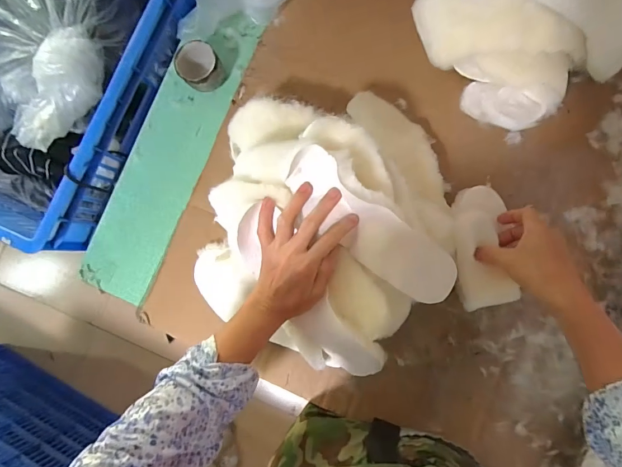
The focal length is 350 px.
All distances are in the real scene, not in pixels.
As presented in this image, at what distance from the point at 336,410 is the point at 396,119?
400 mm

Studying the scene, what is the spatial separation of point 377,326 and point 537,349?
225mm

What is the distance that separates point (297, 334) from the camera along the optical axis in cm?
44.4

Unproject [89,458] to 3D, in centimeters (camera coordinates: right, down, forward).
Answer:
(-17.8, 18.2, 29.8)

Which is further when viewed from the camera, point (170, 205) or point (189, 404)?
point (170, 205)

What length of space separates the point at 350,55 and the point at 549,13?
0.268 metres

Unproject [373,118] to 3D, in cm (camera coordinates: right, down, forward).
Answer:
(8.4, -15.2, 45.7)

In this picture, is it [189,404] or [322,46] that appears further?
[322,46]

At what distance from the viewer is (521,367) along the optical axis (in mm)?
442

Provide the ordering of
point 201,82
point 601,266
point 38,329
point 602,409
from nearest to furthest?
point 602,409, point 601,266, point 201,82, point 38,329

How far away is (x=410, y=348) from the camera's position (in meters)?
0.470

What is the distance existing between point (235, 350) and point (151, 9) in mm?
490

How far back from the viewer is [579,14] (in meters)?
0.389

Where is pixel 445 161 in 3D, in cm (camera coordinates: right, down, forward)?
(19.4, -10.3, 49.2)

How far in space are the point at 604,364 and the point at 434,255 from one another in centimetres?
18.0

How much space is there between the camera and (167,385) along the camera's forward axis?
13.56 inches

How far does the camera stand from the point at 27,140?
1.779 feet

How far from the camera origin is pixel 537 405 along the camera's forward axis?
437 mm

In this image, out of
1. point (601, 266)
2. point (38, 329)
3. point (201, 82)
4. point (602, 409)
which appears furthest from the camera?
point (38, 329)

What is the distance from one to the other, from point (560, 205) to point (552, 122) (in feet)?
0.374

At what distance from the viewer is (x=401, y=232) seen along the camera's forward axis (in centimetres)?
36.7

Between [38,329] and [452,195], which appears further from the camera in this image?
[38,329]

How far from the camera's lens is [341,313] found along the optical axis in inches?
15.67
